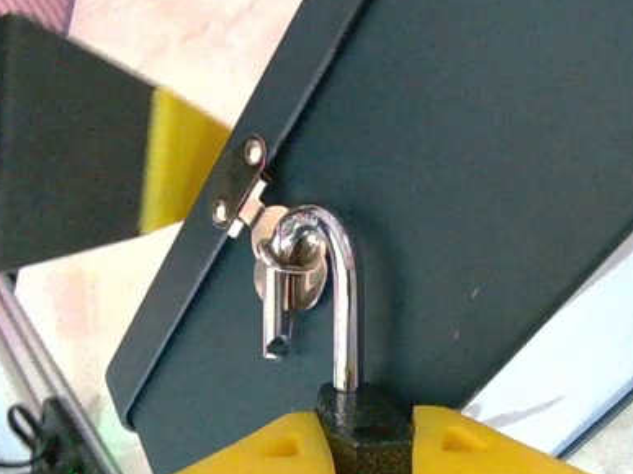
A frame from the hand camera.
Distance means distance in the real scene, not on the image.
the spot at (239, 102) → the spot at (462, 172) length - 290 millimetres
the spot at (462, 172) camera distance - 100 millimetres
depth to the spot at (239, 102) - 374 millimetres
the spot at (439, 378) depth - 102 millimetres
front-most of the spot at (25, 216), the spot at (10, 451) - the spot at (25, 216)
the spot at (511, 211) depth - 94 millimetres
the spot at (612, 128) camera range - 82 millimetres
